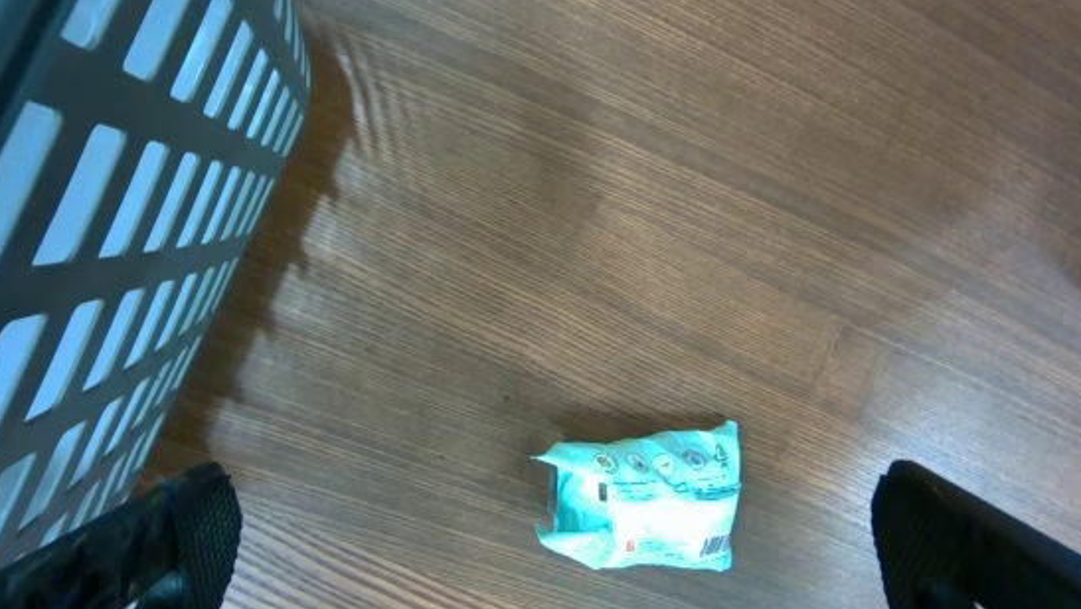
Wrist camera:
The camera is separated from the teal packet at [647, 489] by 0.314 m.
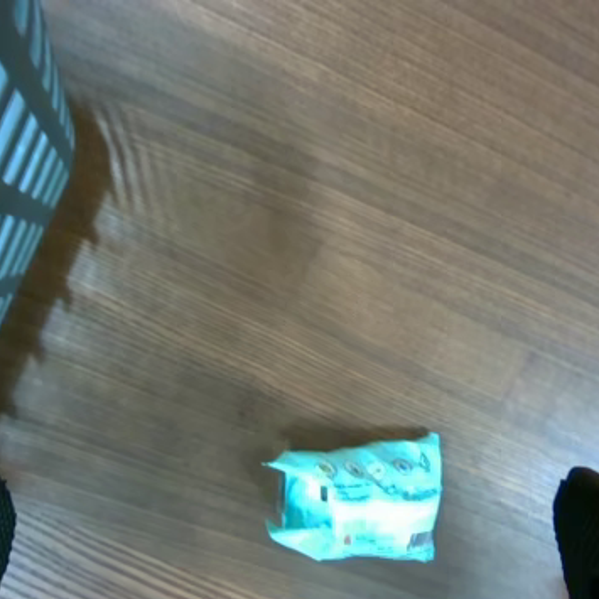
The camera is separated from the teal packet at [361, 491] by 0.317 m.
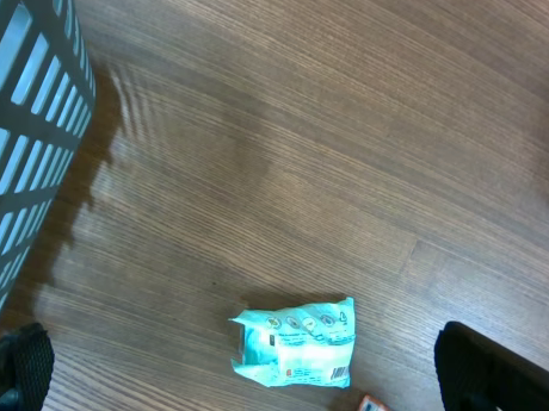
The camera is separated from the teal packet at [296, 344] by 0.315 m.
